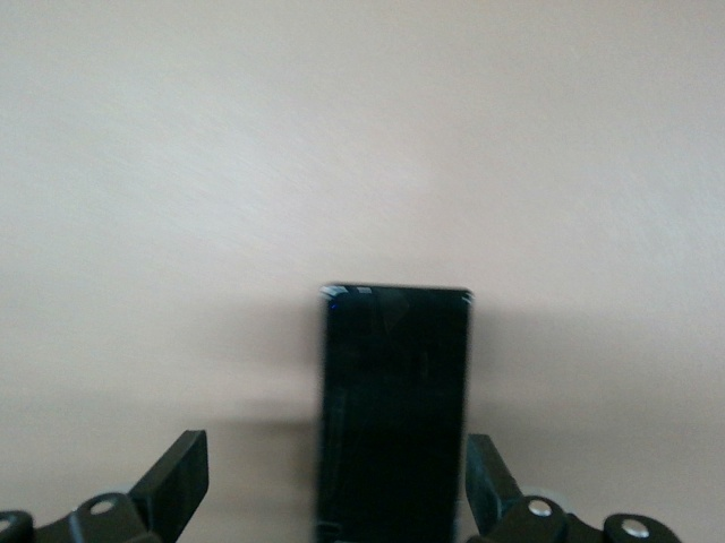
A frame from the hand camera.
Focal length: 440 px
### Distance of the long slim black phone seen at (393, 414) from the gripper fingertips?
0.023 m

